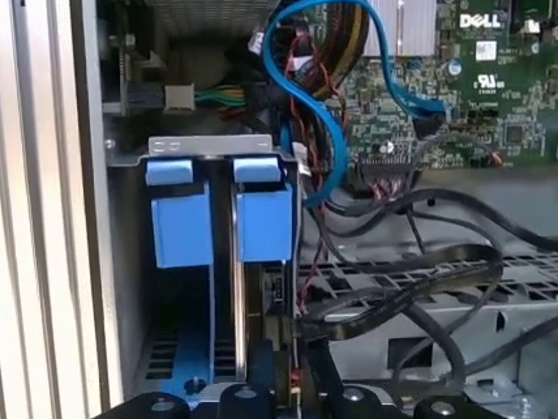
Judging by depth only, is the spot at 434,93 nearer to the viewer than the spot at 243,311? no
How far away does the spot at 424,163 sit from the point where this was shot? From the lens, the spot at 424,163 is about 341mm away.
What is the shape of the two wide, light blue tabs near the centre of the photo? The two tabs are roughly rectangular.
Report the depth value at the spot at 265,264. From the viewpoint of this photo, the spot at 265,264 is 200mm away.
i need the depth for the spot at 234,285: The depth at the spot at 234,285 is 202mm.
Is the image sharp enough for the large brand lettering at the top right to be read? Yes
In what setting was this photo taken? The photo shows the interior of an open computer case.
